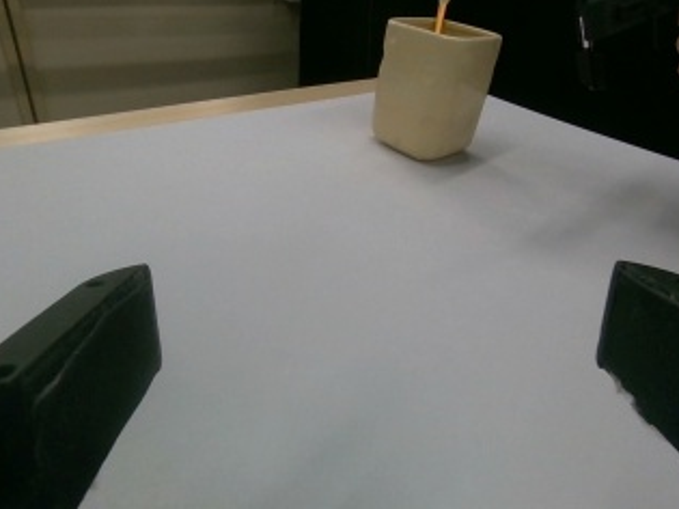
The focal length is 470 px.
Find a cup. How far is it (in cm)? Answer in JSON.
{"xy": [438, 65], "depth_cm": 38.1}
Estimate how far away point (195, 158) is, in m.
0.39
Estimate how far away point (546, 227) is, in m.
0.36
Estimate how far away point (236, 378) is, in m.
0.21
